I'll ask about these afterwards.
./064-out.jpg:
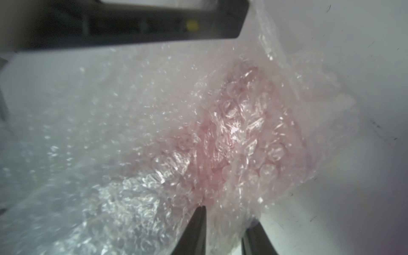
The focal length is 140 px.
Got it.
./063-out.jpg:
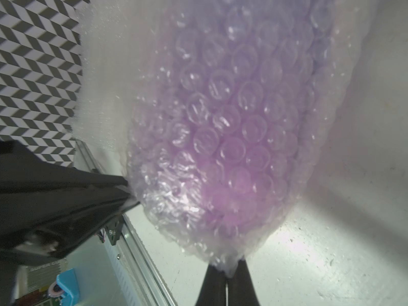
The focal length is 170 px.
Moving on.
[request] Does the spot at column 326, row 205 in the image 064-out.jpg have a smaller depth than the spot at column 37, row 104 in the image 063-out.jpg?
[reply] Yes
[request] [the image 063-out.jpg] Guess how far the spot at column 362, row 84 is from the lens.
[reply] 4 inches
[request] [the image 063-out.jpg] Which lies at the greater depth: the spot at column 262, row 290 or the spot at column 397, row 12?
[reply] The spot at column 262, row 290
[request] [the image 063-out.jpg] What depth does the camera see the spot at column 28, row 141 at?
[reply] 20 inches
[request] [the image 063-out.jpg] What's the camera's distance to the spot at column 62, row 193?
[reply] 4 inches
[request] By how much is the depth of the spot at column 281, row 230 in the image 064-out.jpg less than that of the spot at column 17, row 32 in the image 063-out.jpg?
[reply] 11 inches
